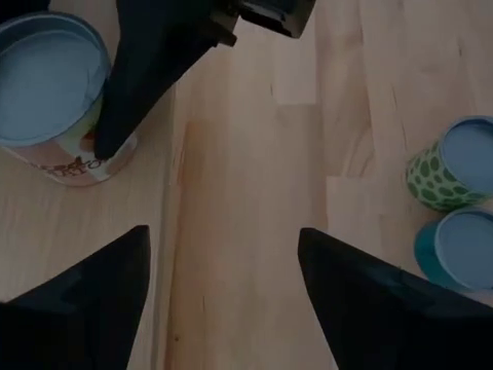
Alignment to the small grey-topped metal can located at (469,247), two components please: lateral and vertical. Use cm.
right: 19.6 cm, down: 7.4 cm
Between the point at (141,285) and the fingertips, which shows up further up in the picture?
the fingertips
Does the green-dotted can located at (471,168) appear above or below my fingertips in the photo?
above
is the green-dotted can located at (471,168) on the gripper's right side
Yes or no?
yes
